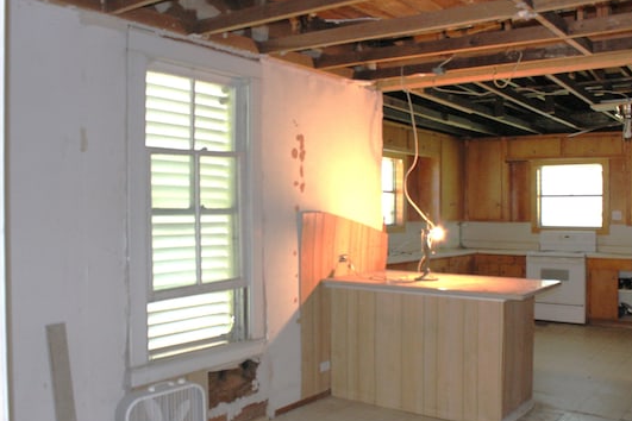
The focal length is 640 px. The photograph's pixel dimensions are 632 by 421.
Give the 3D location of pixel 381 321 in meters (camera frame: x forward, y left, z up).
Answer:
(4.30, -0.44, -0.75)

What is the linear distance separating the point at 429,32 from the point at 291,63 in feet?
3.01

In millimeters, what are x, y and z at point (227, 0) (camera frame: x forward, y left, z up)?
(3746, 516, 1231)

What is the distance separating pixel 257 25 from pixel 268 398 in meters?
2.29

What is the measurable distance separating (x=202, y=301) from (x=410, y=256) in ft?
12.6

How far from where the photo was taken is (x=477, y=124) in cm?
772

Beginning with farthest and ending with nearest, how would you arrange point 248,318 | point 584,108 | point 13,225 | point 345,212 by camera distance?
point 584,108, point 345,212, point 248,318, point 13,225

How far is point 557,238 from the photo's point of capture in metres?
7.90

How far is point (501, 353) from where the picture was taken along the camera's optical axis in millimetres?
3817

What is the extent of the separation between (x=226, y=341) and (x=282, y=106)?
1549 millimetres

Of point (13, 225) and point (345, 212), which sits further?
point (345, 212)

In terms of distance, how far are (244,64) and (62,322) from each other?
6.05ft

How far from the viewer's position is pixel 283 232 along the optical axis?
4.16m

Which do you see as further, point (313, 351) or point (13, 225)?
point (313, 351)

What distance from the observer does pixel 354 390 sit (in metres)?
4.44

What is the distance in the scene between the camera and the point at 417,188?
817 centimetres

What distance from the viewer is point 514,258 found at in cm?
799

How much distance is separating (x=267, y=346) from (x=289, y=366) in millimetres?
289

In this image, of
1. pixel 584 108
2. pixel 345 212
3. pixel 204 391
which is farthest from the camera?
pixel 584 108

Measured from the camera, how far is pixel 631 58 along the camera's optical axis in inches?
155

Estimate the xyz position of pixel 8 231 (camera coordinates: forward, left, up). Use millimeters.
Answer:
(2694, 1305, -89)

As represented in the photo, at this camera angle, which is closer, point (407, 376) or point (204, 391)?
point (204, 391)

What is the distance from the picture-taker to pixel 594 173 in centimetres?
804
